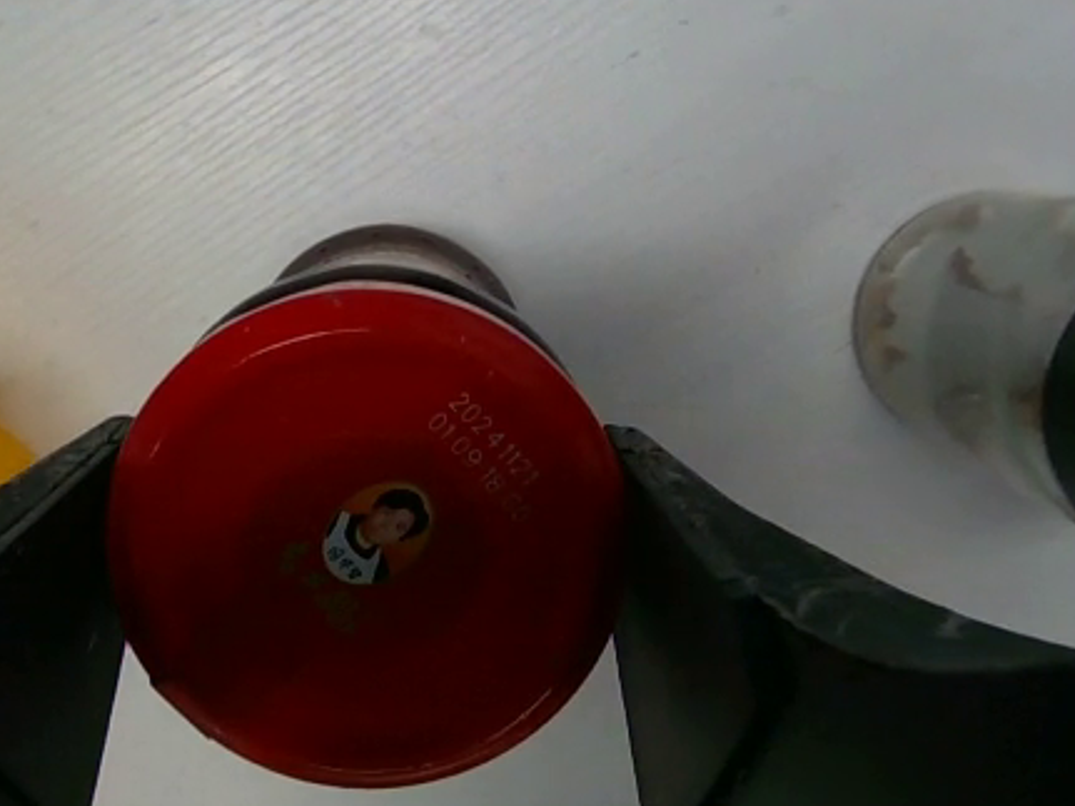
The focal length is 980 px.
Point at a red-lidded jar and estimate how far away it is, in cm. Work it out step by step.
Position in the image: (370, 487)
Edges: (155, 684), (570, 382)
Size in pixels = sqrt((570 - 155)^2 + (684 - 382)^2) = 513 px
Physical size: about 6.3 cm
Depth = focal length * physical size / size in pixels = 980 * 6.3 / 513 = 12.0 cm
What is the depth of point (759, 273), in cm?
25.0
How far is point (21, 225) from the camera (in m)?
0.260
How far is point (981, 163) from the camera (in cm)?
24.2
